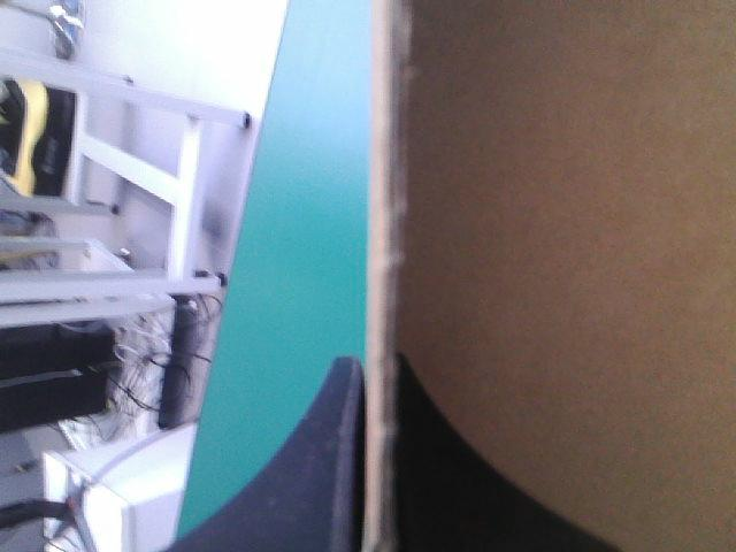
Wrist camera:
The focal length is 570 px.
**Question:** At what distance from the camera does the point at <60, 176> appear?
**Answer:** 249.5 centimeters

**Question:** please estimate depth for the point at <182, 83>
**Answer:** 199.2 centimeters

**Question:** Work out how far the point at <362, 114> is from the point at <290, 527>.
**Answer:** 34.9 centimeters

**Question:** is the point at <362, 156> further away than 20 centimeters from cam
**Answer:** yes

